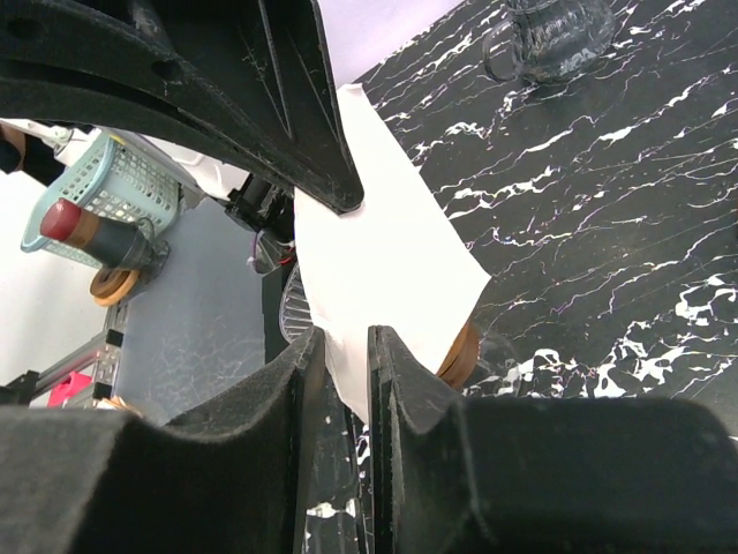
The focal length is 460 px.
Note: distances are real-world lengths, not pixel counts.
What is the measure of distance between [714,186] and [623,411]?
0.43 meters

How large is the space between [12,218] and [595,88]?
90.72 inches

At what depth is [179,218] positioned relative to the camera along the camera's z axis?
940 mm

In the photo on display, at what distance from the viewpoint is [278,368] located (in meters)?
0.10

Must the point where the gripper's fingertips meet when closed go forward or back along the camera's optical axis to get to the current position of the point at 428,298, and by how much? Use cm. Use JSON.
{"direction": "forward", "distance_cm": 3.5}

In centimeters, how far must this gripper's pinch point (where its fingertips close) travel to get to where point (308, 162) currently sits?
6.1

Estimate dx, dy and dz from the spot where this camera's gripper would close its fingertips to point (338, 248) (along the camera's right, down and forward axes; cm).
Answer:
(-0.4, -2.9, 2.4)

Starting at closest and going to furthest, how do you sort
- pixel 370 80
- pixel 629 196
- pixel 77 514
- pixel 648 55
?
pixel 77 514
pixel 629 196
pixel 648 55
pixel 370 80

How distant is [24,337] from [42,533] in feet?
7.59

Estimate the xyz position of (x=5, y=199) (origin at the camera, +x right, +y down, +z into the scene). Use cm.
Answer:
(-156.5, -35.2, 192.4)

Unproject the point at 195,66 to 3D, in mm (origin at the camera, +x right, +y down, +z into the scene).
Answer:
(-54, -67, 140)

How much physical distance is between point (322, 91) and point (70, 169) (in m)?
1.02

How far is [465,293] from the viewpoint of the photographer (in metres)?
0.19

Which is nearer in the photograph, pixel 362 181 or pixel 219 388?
pixel 362 181

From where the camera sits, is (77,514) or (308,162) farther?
(308,162)

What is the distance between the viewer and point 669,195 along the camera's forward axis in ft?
1.26

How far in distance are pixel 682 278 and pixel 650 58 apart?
24.7 cm

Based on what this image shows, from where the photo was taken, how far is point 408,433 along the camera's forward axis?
5.9cm

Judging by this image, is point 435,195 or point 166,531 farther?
point 435,195

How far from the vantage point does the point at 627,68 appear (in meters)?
0.46

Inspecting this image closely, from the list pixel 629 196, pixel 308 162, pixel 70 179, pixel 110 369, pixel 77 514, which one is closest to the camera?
pixel 77 514

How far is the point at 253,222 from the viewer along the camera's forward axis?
57.1 cm

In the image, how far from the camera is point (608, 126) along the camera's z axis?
44.6 centimetres

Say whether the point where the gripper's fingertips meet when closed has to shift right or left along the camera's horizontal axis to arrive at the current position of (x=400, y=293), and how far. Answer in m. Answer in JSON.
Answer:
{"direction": "right", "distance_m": 0.020}

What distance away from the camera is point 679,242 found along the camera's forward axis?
36.3 centimetres

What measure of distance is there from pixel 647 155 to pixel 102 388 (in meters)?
0.88

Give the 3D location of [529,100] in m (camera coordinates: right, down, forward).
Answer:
(0.185, -0.208, 0.520)
